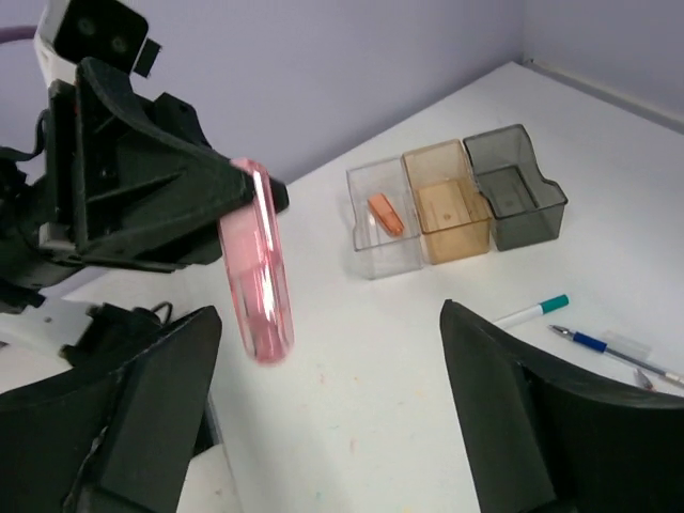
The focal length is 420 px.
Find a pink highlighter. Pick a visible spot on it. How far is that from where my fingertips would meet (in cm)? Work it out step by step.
Where the fingertips would meet: pixel (329, 314), depth ≈ 14.9 cm
Pink highlighter: pixel (248, 230), depth ≈ 16.9 cm
Forward = object depth − fingertip depth = 16.9 − 14.9 = 2.0 cm
Right of the fingertips ≈ -3.3 cm
Down from the fingertips ≈ -3.1 cm
Straight-line distance = √(forward² + right² + down²) = √(2.0² + (-3.3)² + (-3.1)²) = 4.9 cm
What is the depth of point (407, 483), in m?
0.39
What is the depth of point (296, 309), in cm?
54.7
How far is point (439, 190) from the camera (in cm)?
60.5
